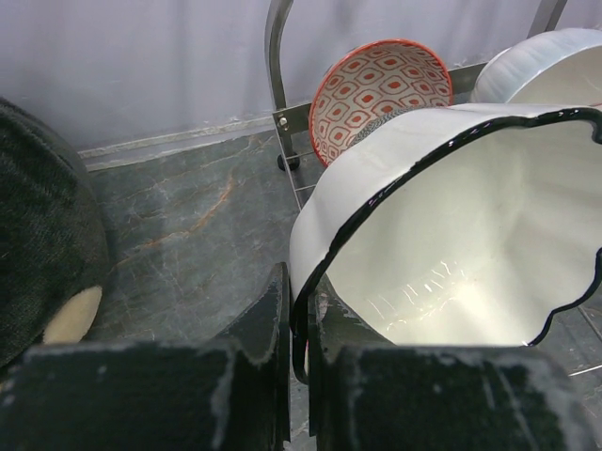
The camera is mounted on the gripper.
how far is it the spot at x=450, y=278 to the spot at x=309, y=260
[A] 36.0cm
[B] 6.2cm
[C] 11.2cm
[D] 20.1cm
C
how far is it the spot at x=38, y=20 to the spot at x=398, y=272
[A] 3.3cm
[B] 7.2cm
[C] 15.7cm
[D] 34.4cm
D
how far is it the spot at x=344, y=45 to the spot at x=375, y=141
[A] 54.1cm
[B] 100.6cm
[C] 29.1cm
C
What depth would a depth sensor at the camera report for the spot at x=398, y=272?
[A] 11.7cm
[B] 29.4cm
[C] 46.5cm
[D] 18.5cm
D
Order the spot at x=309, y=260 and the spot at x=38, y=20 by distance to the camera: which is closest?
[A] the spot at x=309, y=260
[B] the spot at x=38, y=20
A
